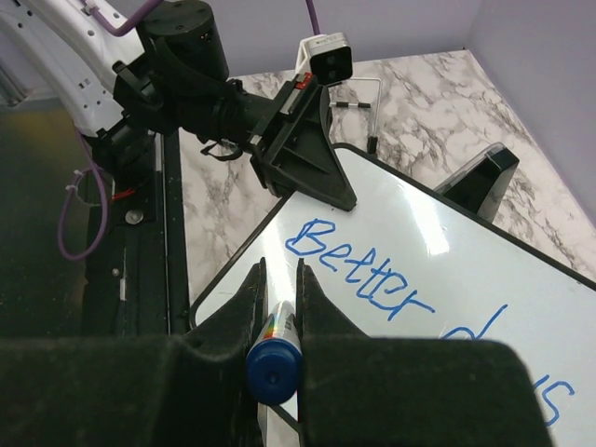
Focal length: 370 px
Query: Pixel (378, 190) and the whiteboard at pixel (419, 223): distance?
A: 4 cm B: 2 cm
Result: A
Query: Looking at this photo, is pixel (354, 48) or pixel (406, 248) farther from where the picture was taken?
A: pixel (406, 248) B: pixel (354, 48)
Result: B
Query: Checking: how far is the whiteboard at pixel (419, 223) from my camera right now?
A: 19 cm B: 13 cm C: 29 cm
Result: C
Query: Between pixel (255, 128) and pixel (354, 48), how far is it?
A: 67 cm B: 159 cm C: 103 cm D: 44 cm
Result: A
